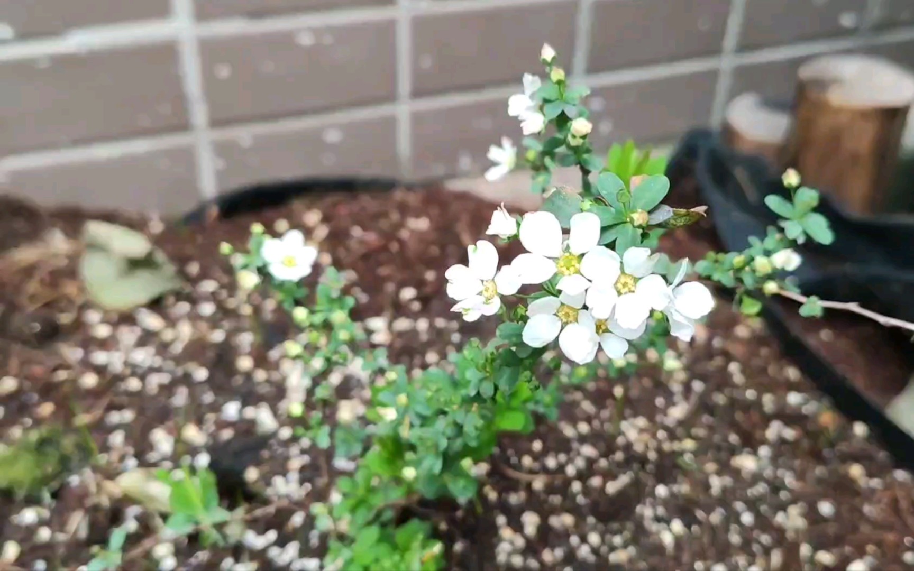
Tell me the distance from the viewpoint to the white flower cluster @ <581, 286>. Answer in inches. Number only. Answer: 8.6
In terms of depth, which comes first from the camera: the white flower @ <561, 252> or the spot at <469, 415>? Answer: white flower @ <561, 252>
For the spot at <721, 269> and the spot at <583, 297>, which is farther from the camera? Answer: spot at <721, 269>
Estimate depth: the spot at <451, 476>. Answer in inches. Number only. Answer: 12.0
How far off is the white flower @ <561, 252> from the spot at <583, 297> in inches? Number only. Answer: 0.3
